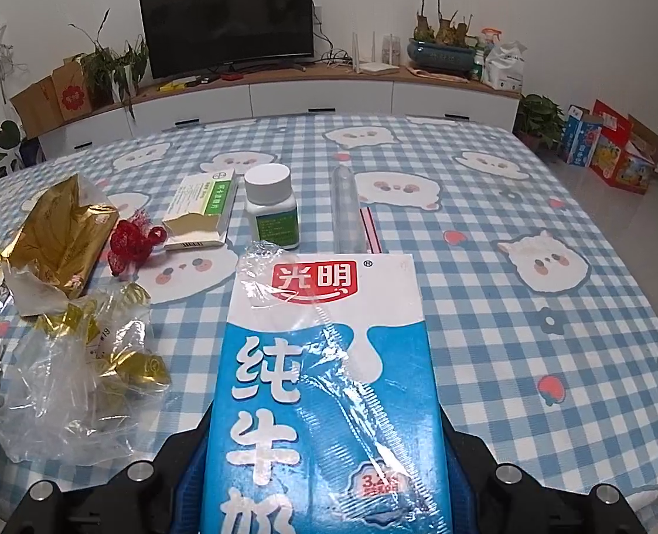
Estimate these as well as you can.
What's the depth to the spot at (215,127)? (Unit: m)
0.559 m.

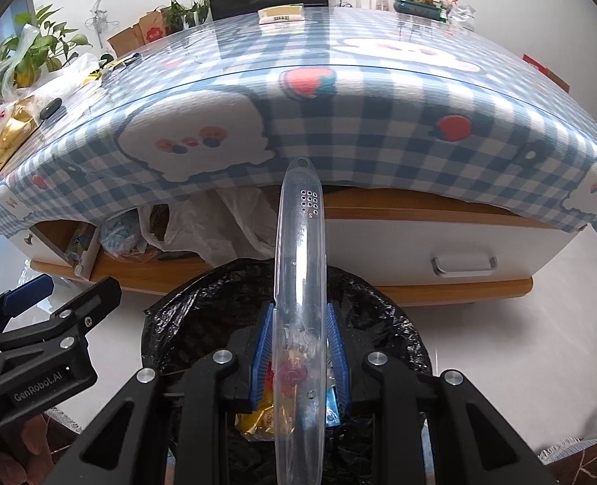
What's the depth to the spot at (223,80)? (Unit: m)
0.108 m.

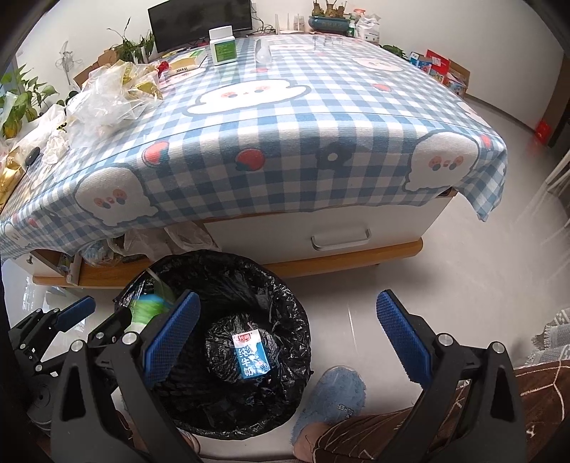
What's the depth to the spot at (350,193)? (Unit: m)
0.208 m.

